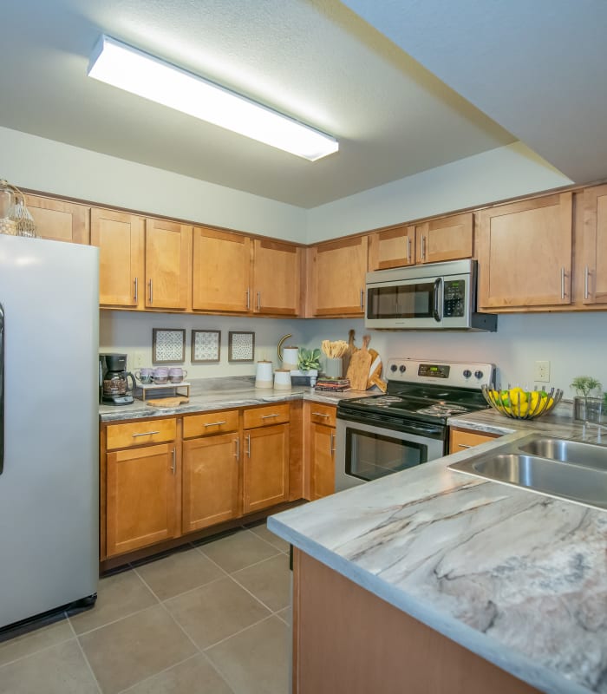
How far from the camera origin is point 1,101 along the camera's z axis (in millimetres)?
2045

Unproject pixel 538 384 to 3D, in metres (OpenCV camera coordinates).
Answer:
(1.37, 0.22, 2.53)

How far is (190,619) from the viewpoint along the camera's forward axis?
78.5 inches

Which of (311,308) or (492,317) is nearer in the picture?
(492,317)

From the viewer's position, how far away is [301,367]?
3559mm

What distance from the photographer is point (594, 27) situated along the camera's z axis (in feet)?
3.63

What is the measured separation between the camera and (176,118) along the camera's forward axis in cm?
212

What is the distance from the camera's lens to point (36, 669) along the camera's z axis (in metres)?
1.68

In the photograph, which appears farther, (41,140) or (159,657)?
(41,140)

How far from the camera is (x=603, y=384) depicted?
7.47 ft

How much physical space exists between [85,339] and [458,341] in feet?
7.35

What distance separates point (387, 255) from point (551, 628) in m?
2.63

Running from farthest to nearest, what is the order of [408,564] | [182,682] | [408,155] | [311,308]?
[311,308] → [408,155] → [182,682] → [408,564]

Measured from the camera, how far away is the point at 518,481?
4.91 feet

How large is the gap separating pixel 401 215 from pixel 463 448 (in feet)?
5.25

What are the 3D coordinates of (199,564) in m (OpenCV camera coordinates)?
(-0.60, 1.24, 2.48)

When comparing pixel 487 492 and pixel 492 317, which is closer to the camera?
pixel 487 492

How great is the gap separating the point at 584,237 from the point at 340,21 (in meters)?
1.52

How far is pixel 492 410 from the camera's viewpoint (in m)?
2.48

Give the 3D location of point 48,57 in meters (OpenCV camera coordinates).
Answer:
(-1.01, -1.15, 1.71)

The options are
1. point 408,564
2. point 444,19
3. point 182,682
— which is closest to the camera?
point 408,564

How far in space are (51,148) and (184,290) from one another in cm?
106

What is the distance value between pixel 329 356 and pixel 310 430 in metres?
0.63
